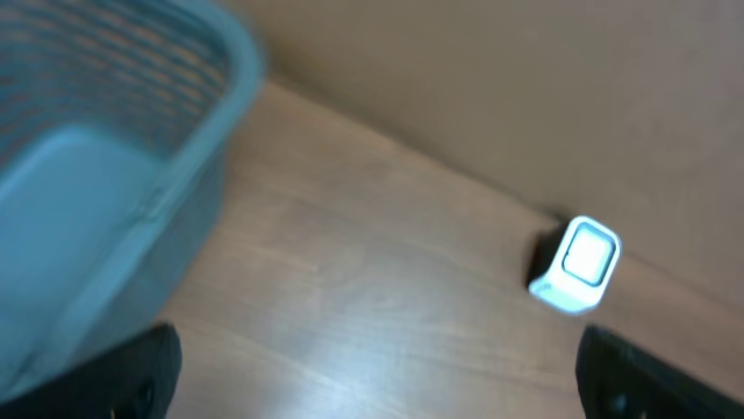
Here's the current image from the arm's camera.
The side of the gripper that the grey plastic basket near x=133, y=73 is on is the left.
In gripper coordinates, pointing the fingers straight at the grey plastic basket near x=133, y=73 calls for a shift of 232 mm to the left and 33 mm up.
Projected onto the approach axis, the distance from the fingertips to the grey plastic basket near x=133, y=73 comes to 310 mm.
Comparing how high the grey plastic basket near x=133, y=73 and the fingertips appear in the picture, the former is higher.
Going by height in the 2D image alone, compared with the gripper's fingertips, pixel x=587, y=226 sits higher.
